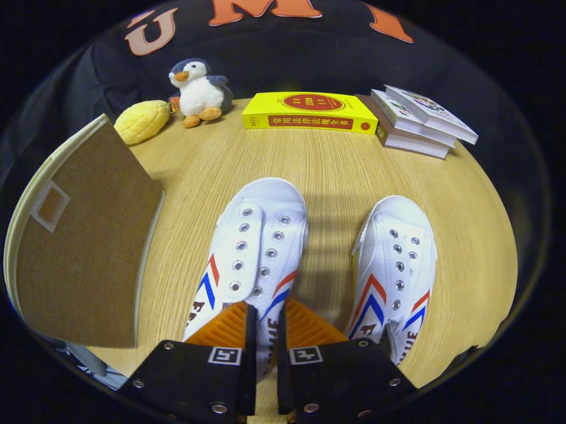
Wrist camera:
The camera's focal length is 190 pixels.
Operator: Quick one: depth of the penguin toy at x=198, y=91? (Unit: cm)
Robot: about 33.1 centimetres
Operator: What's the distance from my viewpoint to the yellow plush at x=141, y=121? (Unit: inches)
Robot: about 13.0 inches
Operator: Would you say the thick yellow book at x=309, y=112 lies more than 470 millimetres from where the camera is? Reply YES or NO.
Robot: NO
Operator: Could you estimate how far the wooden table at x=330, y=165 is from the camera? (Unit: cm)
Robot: about 27.5 centimetres
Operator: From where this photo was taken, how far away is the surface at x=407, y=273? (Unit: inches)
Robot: about 5.1 inches
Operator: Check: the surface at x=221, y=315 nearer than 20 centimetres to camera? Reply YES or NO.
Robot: YES
